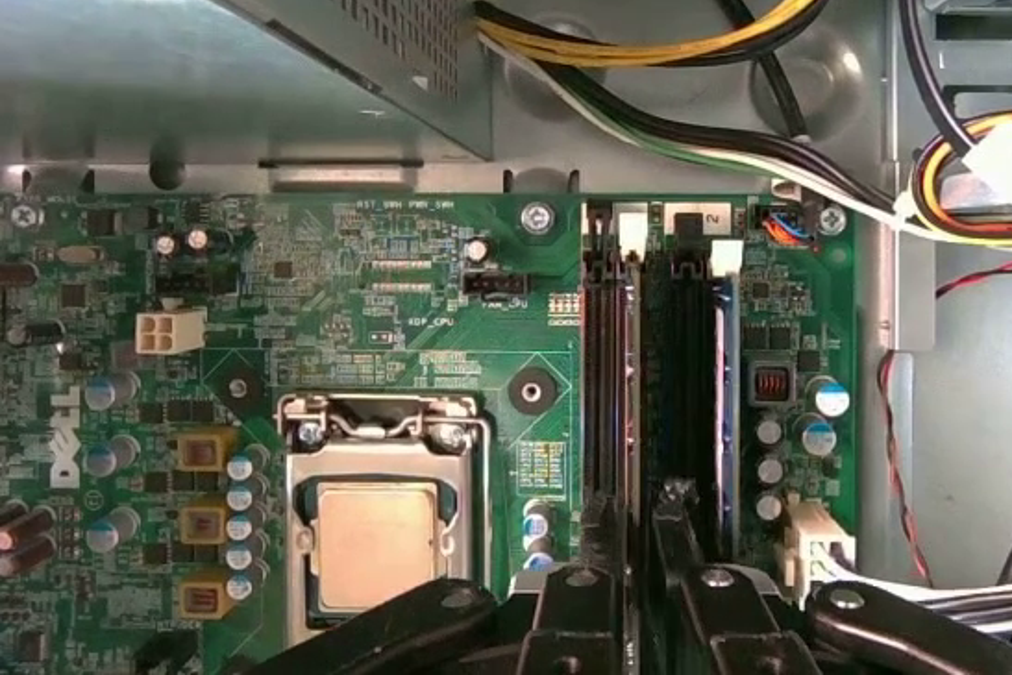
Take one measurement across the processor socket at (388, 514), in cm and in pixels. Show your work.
Physical size ≈ 5.0 cm
Endpoints: (286, 520), (489, 510)
Apparent size = sqrt((489 - 286)^2 + (520 - 510)^2) = 203 px
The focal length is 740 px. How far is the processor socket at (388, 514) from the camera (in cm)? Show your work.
Depth = focal length * physical size / apparent size = 740 * 5.0 / 203 = 18.2 cm
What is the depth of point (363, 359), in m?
0.184
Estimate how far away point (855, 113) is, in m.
0.191
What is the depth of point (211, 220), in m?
0.186
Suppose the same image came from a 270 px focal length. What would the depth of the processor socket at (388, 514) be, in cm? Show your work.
Depth = focal length * physical size / apparent size = 270 * 5.0 / 203 = 6.7 cm
